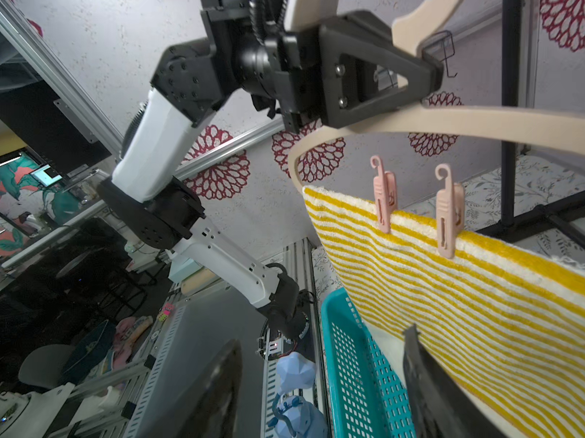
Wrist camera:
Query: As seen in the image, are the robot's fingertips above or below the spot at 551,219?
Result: Below.
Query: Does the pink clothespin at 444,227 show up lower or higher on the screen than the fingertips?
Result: Higher.
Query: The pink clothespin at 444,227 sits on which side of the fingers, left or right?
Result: Right.
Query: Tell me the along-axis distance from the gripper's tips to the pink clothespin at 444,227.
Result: 9.9cm.
